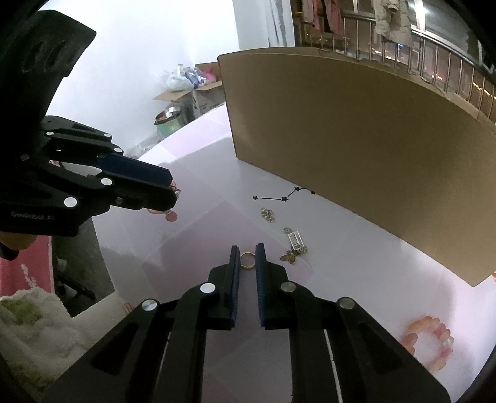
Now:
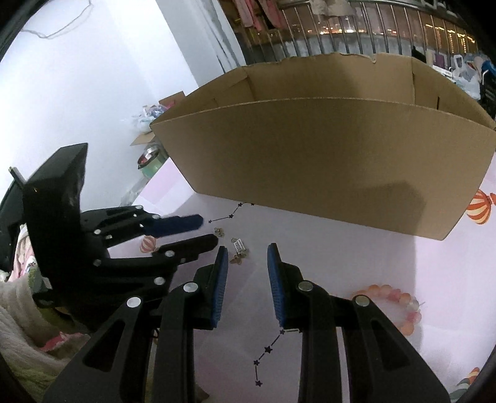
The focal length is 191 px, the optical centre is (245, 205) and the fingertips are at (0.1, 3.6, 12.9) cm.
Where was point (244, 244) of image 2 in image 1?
[302, 239]
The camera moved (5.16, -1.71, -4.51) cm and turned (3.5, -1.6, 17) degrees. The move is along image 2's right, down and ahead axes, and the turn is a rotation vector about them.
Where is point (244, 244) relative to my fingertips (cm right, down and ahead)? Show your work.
Same point in image 1: (302, 239)
Lens distortion: small
Without the rotation = (302, 239) rotated by (-3.5, 1.6, -17) degrees = (318, 232)
Disparity in x = 318 - 244 = 74 px
Pixels from centre = 318 - 245 = 73 px
Depth = (focal length * move right - pixels from centre * move ahead) / disparity = (191 * 5.16 - 73 * (-4.51)) / 74 = (985.56 - (-329.23)) / 74 = 1314.79 / 74 = 17.8 cm
Right of the camera = (x - centre x) * depth / focal length = (244 - 245) * 17.8 / 191 = -0.1 cm
Down from the camera = (y - centre y) * depth / focal length = (244 - 205) * 17.8 / 191 = 3.6 cm
From the fingertips = (right, down, depth) - fingertips = (-0.1, 3.6, 17.8) - (0.1, 3.6, 12.9) = (-0.2, 0.0, 4.9) cm
If I closed now, would that point be between the fingertips? no
